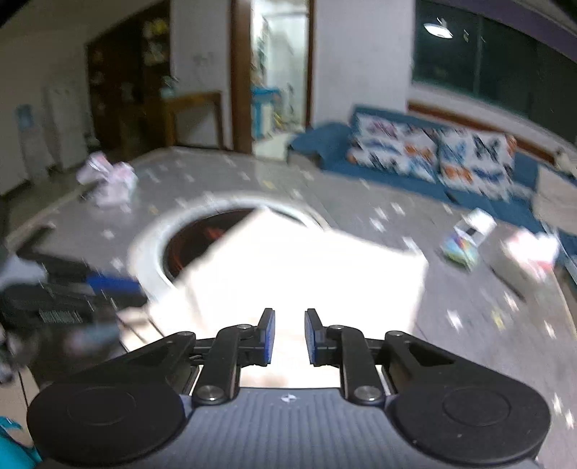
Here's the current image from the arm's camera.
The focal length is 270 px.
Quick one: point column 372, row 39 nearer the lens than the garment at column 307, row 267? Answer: No.
